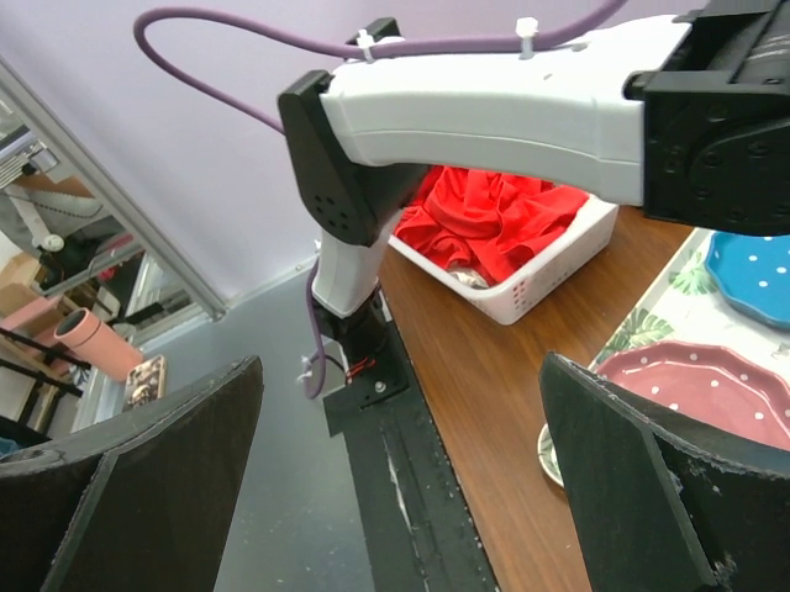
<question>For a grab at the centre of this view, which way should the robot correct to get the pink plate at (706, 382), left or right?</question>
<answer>Right</answer>
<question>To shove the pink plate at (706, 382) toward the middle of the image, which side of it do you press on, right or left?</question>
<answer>Right</answer>
